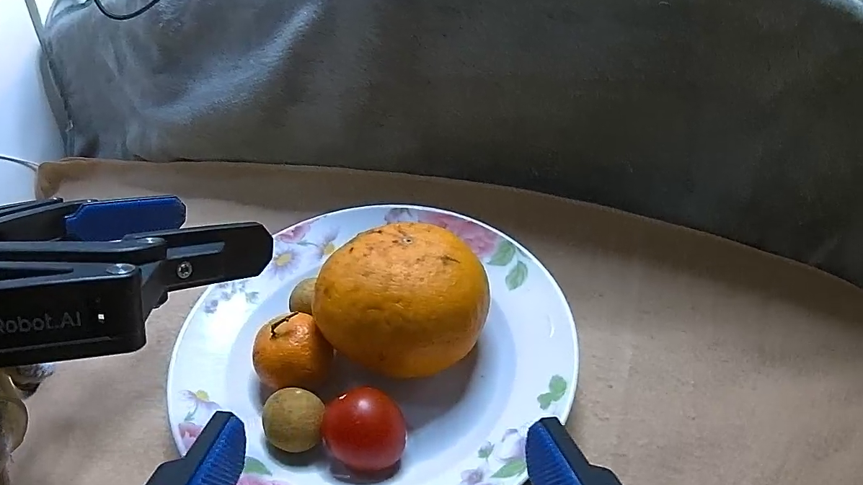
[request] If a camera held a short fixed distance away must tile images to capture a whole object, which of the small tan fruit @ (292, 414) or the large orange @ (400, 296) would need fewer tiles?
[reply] the small tan fruit
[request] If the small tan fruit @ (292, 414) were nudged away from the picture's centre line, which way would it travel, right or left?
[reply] left
